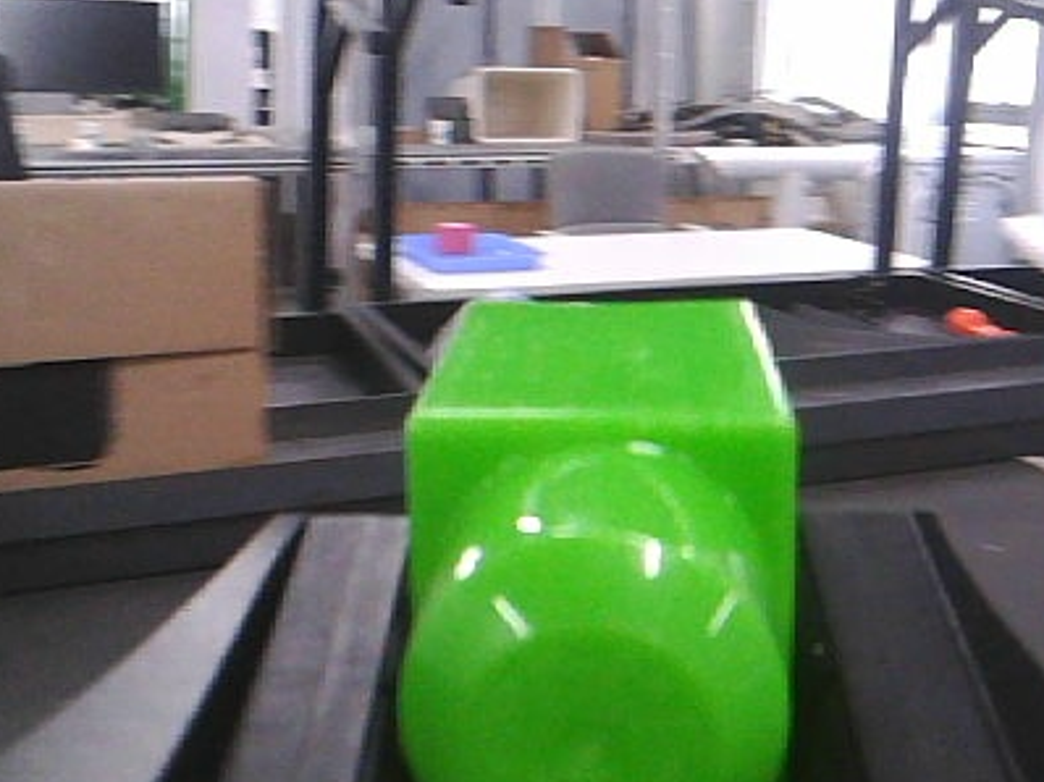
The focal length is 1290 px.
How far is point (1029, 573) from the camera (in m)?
1.020
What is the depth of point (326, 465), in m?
1.054
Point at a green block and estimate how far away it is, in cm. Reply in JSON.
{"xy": [599, 421], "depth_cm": 10.8}
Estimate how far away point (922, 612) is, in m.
0.104
